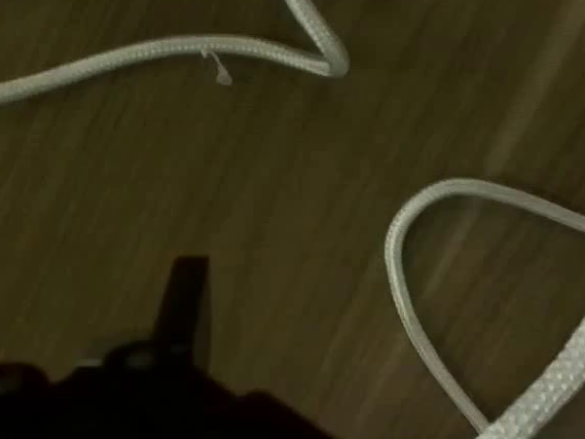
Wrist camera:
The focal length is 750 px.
Is the surface at <349, 360> more distant from the camera than 16 inches?
No
Give me the depth of the surface at <363, 307>. Answer in inches.
11.5 inches
Estimate how far from the lens the surface at <506, 220> is. Answer in inches.
11.6 inches
How far off is the surface at <353, 158> from whoever took this picture in inches?
11.1 inches
How far into the scene is the surface at <147, 321>, counting from the camera in inches?
11.1 inches
Where along the depth axis is the surface at <55, 113>, counting from the camera in inches?
10.3 inches
